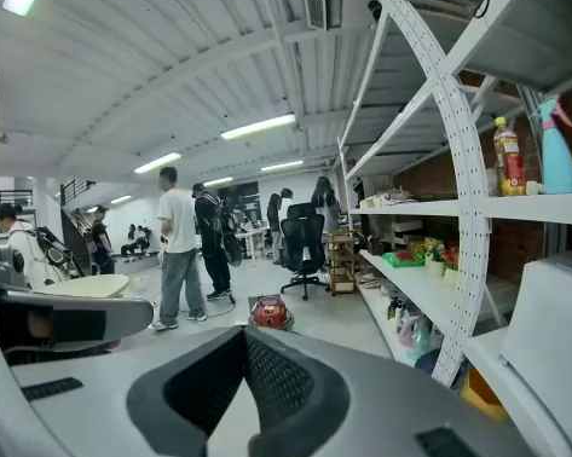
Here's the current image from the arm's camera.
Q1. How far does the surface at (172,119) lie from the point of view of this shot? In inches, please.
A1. 92.8 inches

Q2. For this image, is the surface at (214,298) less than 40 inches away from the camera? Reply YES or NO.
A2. NO

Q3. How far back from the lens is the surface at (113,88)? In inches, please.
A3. 50.1 inches

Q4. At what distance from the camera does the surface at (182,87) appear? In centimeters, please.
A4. 179.0 centimeters

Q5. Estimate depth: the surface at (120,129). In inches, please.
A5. 79.5 inches

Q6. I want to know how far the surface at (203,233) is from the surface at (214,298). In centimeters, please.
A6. 90.8 centimeters

